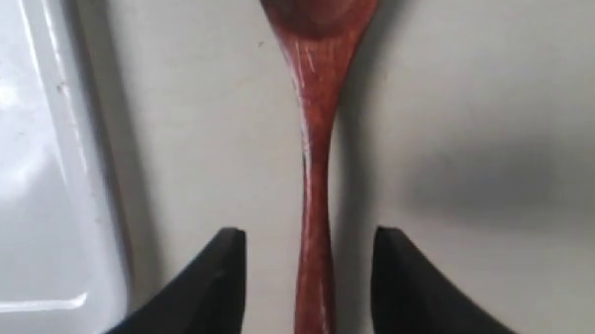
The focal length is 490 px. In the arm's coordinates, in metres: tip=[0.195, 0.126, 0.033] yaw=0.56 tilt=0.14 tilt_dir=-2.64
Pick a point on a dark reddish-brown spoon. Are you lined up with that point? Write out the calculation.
Dark reddish-brown spoon: at (317, 114)
Spot straight below the gripper: (324, 205)
Gap right in the image ≈ -0.004 m
Gap up in the image ≈ 0.028 m
Image right, in the arm's axes = (cos(yaw), sin(yaw)) = (cos(0.56), sin(0.56)) = (0.847, 0.531)
Image up, in the arm's axes = (-sin(yaw), cos(yaw)) = (-0.531, 0.847)
Move = gap right · image right + gap up · image up = -0.004 · (0.847, 0.531) + 0.028 · (-0.531, 0.847) = (-0.018, 0.022) m
Goal = tip + move = (0.195, 0.126) + (-0.018, 0.022) = (0.177, 0.148) m
Distance to move = √((-0.018)² + 0.022²) = 0.028 m
Lined up (within 0.02 m)? 0.028 ≥ 0.02, so no
